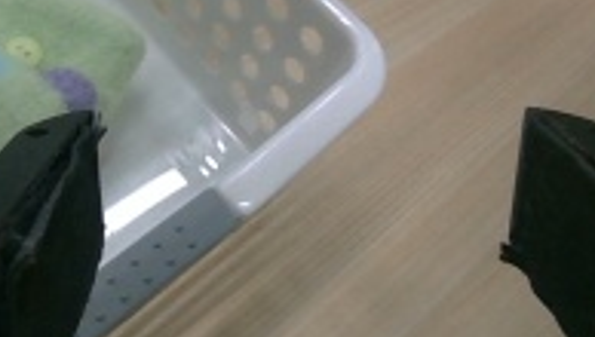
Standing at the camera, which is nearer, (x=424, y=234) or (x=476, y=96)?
(x=424, y=234)

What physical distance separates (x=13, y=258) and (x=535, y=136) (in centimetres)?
6.8

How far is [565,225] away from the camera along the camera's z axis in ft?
0.288

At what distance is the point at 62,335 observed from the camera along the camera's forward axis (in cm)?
8.3

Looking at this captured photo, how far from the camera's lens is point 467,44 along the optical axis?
30.7 cm

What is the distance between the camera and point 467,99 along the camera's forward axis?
29.3cm

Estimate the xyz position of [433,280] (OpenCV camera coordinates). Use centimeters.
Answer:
(4.9, 4.0, 25.1)

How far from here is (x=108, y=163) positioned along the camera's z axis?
23.4 centimetres

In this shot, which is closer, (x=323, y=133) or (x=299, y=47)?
(x=323, y=133)

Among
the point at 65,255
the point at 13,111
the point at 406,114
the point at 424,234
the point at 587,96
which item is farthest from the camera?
the point at 587,96

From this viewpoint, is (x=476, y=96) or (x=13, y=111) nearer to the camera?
(x=13, y=111)

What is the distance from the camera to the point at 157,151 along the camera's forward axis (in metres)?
0.241

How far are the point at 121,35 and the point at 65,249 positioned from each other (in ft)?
0.479

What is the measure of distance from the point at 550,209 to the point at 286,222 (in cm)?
15.7

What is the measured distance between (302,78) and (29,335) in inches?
5.67

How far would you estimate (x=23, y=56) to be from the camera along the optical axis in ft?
0.663

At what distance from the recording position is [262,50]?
0.213m

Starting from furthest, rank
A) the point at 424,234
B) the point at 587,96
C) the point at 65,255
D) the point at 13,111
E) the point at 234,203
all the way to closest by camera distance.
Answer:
1. the point at 587,96
2. the point at 424,234
3. the point at 13,111
4. the point at 234,203
5. the point at 65,255

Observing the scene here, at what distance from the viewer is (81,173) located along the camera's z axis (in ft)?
0.291

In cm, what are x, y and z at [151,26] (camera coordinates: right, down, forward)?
(-5.7, -5.6, 25.5)

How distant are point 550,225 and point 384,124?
0.607 ft

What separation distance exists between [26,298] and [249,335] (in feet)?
0.514

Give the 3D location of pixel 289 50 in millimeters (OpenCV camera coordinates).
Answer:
(-3, -37, 203)
